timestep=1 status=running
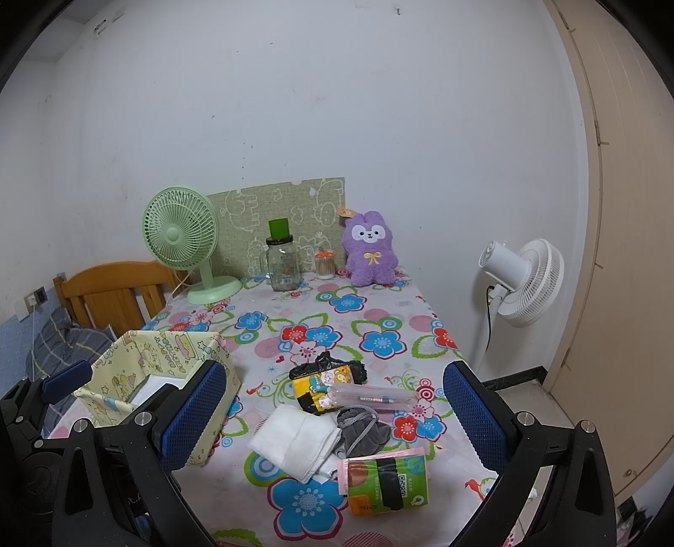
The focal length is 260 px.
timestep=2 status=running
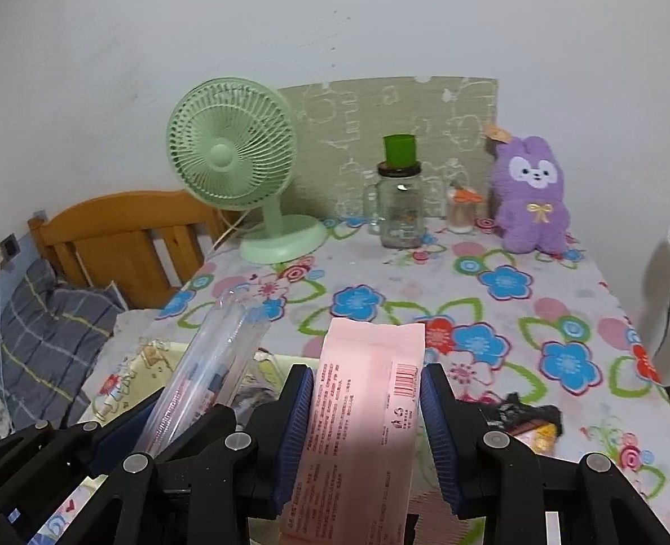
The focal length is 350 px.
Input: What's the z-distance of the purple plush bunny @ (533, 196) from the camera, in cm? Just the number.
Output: 49.0
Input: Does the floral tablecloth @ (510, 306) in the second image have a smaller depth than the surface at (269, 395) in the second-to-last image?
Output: no
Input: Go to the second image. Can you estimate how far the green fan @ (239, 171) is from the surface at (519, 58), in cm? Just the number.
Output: 52.0
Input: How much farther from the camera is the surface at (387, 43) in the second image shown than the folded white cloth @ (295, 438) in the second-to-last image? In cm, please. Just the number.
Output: 28.9
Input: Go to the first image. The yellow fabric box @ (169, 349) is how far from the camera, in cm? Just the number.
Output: 32.7
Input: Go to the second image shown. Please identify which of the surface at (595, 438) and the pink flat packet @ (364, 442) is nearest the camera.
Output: pink flat packet @ (364, 442)
